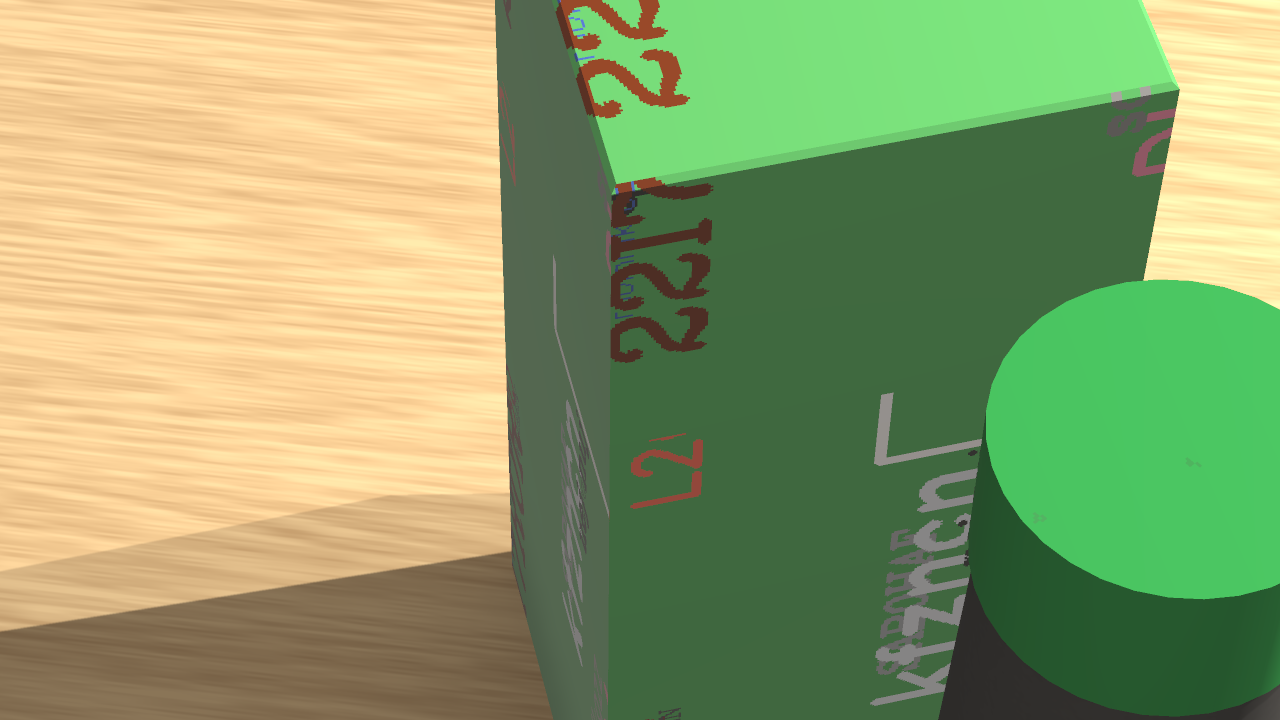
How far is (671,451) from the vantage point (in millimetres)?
506

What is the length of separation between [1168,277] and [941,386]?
0.18 metres

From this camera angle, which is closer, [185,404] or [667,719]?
[667,719]

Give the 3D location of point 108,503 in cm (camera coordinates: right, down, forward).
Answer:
(-9.0, 2.4, 65.3)

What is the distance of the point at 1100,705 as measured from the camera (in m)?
0.30

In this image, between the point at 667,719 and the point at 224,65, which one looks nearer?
the point at 667,719

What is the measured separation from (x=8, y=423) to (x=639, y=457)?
0.628ft

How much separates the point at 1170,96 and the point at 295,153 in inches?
10.30

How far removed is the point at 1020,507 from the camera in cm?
29.1

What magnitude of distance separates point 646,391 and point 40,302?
0.701 feet

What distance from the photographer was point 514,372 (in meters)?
0.59

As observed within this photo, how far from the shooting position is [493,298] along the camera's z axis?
0.68 m

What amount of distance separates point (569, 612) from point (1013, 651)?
276 mm

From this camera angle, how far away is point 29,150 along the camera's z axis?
69.8cm

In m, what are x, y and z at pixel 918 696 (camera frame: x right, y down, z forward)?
(0.042, 0.050, 0.574)

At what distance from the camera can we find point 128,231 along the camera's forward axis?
2.255 ft

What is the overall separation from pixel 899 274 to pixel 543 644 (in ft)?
0.51

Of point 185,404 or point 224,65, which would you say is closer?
point 185,404

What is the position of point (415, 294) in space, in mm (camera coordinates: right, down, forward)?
(-40, -12, 680)

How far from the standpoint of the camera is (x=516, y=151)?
538 millimetres

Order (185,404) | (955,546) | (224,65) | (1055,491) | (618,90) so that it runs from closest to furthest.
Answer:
(1055,491)
(618,90)
(955,546)
(185,404)
(224,65)

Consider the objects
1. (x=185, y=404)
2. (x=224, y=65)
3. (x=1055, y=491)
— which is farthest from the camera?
(x=224, y=65)

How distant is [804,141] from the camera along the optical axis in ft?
1.52
